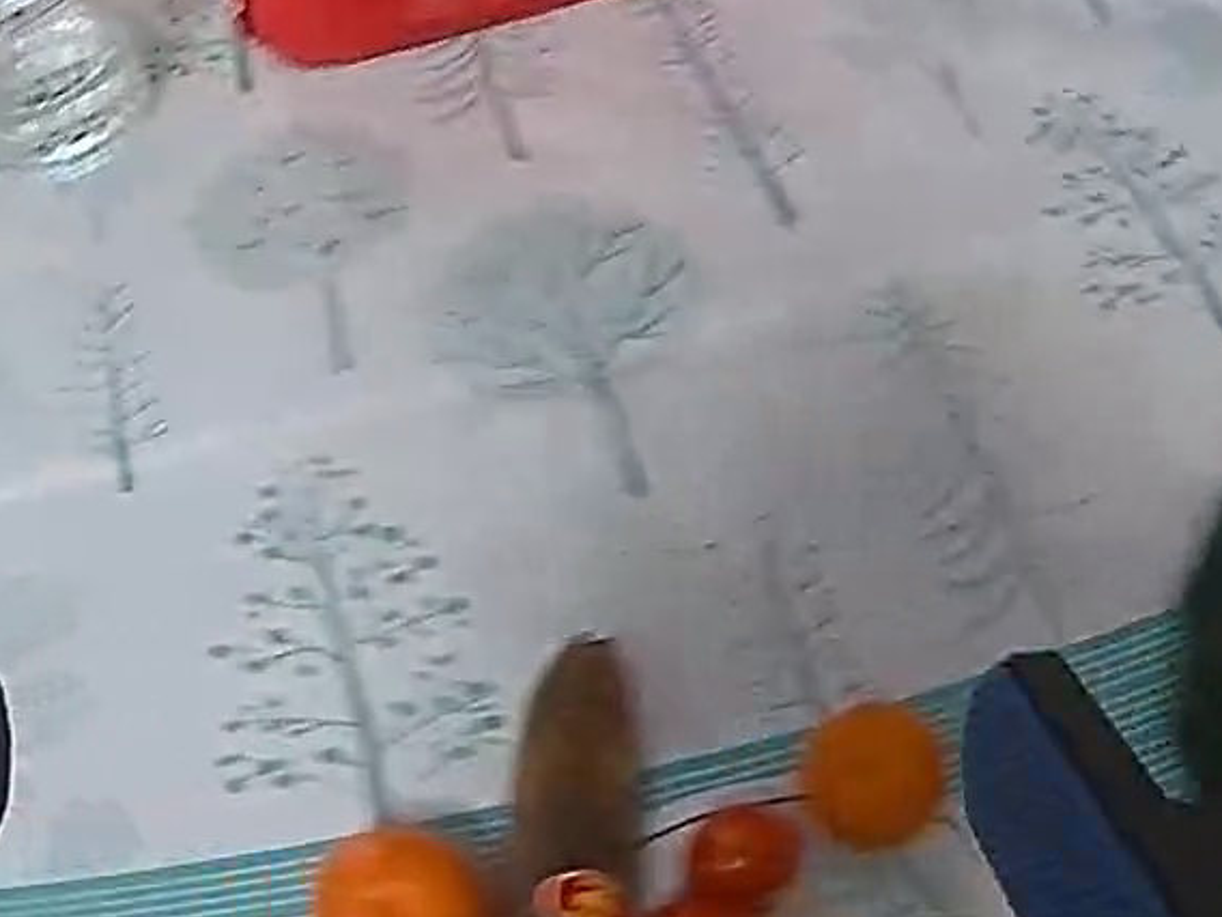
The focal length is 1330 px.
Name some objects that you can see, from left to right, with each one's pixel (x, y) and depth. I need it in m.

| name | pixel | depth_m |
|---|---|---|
| red tomato | [745, 853] | 0.322 |
| orange fruit | [872, 771] | 0.320 |

